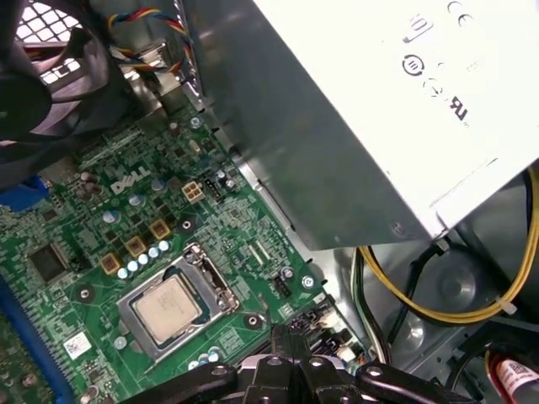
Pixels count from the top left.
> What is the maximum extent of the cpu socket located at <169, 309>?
It's 6.4 cm long.
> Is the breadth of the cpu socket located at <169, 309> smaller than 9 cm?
Yep.
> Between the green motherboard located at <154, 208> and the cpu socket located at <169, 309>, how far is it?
It's about 6.6 cm.
